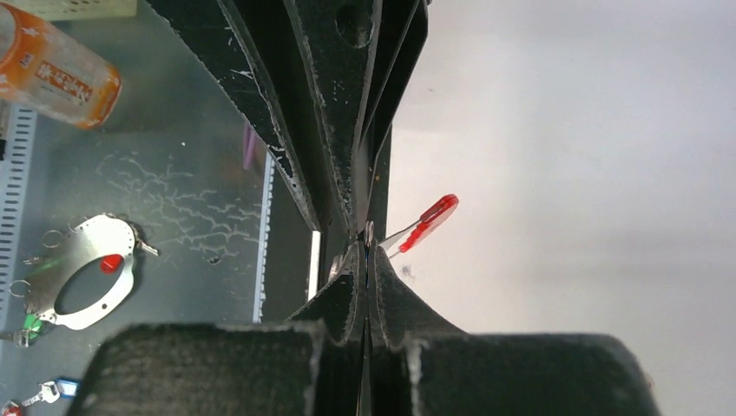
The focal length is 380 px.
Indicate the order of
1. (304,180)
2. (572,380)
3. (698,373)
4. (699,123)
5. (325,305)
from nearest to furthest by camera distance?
(572,380) → (325,305) → (304,180) → (698,373) → (699,123)

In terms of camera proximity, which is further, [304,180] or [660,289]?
[660,289]

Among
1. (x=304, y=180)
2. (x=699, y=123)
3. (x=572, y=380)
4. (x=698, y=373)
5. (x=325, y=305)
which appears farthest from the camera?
(x=699, y=123)

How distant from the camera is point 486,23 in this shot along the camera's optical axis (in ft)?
1.69

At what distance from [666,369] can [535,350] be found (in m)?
0.58

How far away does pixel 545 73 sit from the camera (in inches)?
19.76

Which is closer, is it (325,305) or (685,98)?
(325,305)

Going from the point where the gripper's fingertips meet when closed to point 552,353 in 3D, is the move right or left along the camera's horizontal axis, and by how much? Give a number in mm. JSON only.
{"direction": "right", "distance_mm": 17}

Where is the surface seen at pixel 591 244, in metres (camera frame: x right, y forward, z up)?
(0.282, 0.476, -0.047)

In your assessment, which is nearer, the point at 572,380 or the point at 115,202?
the point at 572,380

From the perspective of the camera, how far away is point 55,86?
42.1 cm

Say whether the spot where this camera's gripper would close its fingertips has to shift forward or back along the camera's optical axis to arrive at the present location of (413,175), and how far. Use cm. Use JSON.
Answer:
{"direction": "forward", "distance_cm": 34.8}

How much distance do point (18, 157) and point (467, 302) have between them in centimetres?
64.3

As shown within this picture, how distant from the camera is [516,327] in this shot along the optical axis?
47.0cm

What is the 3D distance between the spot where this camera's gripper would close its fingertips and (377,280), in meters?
0.05

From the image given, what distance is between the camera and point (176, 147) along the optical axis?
1.657 ft

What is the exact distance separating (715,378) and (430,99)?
495mm

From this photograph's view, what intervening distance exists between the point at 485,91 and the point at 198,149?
396 millimetres

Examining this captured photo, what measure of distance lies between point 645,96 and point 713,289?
0.26m

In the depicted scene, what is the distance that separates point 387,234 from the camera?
49.2 cm

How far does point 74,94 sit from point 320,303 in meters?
0.52

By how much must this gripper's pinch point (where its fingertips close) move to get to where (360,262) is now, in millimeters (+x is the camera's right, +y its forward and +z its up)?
(-2, -32, 0)

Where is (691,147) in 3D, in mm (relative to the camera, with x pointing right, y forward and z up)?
(418, 482, 79)

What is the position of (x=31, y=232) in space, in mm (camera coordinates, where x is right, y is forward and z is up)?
(-460, 502, -33)

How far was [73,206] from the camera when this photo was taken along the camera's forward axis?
50.3 centimetres

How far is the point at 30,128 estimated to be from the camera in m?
0.52

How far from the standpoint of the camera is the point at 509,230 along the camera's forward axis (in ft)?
1.58
